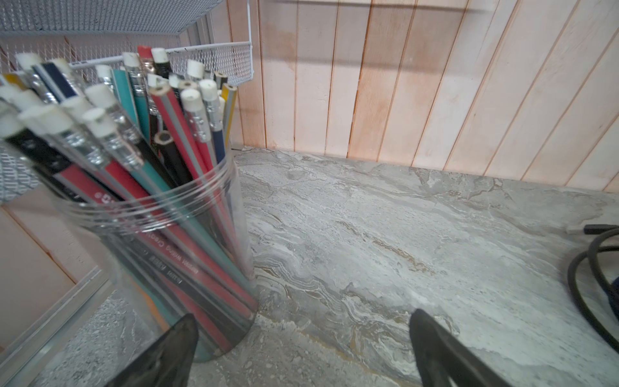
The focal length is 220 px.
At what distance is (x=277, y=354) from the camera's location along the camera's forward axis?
7.02 inches

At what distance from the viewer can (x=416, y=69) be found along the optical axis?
377 millimetres

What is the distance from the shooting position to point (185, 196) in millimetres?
99

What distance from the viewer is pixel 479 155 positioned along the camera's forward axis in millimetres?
429

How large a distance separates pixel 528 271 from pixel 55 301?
0.54 meters

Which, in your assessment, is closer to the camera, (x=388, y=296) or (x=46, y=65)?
(x=46, y=65)

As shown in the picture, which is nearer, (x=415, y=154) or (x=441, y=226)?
(x=441, y=226)

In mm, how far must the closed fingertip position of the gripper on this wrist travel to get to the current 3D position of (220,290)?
82

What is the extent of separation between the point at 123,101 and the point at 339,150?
0.41 m

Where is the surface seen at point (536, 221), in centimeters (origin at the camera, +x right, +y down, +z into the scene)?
(33.8, 2.9, 31.4)

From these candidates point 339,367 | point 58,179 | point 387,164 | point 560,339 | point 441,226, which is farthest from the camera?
point 387,164

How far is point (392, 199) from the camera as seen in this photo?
340 mm

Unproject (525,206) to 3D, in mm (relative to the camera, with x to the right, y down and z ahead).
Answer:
(347, 10, 337)

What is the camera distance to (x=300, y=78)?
418 millimetres

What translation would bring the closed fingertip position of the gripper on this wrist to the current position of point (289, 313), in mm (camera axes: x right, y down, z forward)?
(-12, 49, 109)

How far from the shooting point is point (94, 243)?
10.1 centimetres

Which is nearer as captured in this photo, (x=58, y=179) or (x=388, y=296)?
(x=58, y=179)

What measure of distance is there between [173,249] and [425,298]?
228 mm

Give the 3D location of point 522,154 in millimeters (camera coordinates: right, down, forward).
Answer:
(419, -81, 413)

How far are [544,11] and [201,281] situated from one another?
540 mm

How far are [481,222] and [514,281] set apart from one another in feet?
0.30

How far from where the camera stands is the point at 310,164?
0.42 metres

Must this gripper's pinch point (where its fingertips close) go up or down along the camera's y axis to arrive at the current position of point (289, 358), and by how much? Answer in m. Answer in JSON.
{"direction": "down", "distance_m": 0.070}

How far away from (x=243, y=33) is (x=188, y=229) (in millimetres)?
417

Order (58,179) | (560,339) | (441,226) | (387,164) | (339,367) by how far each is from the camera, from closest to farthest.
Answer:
(58,179) → (339,367) → (560,339) → (441,226) → (387,164)

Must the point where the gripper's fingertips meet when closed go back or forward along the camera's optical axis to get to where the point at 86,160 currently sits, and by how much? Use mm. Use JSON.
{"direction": "back", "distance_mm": 21}

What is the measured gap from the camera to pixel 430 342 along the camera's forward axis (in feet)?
0.24
